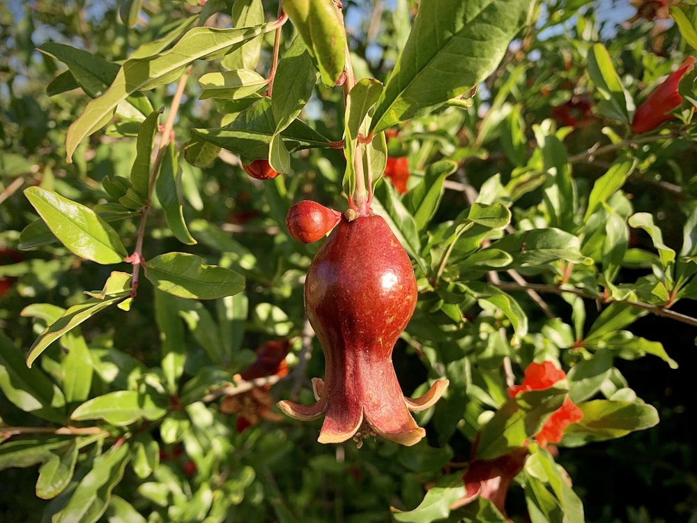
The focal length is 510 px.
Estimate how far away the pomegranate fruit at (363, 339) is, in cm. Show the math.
Opposite edges: (380, 216), (381, 437)
Actual span ≈ 5.6 cm
Span in the image = sqrt((381 - 380)^2 + (437 - 216)^2) = 221 px
Distance from the camera = focal length * actual span / span in the image = 510 * 5.6 / 221 = 12.9 cm
